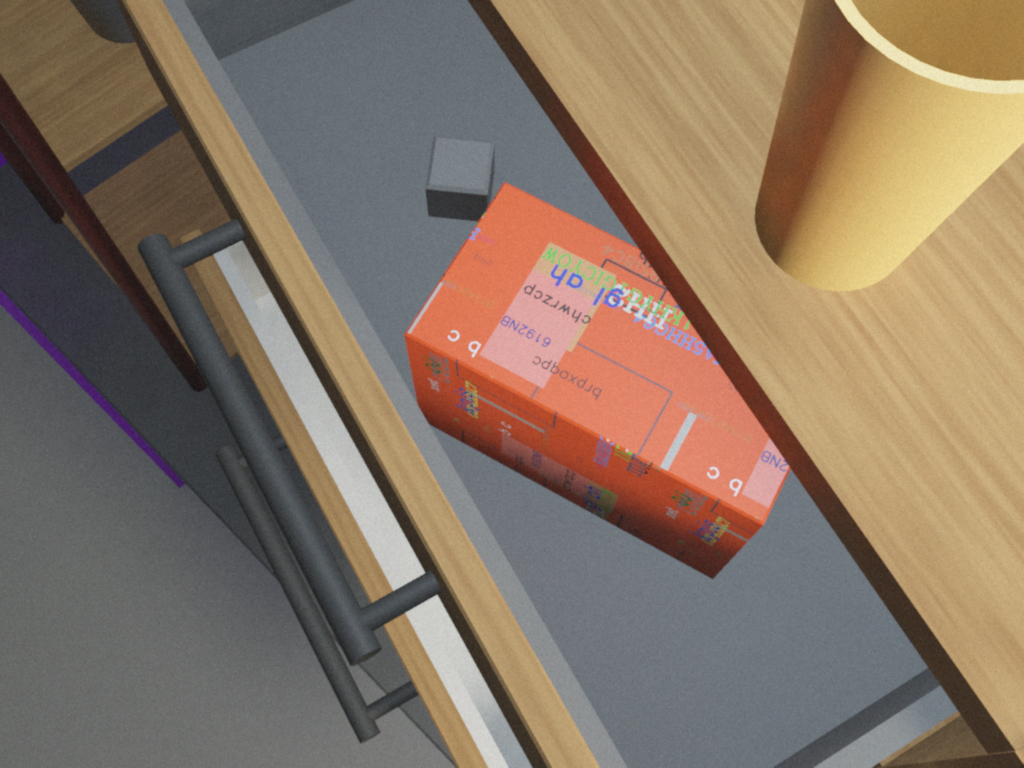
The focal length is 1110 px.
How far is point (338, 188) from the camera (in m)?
0.45
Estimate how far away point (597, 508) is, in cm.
39.1
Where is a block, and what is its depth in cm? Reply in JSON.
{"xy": [460, 178], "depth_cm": 42.3}
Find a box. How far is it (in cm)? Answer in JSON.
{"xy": [591, 383], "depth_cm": 33.3}
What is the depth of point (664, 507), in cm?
35.1
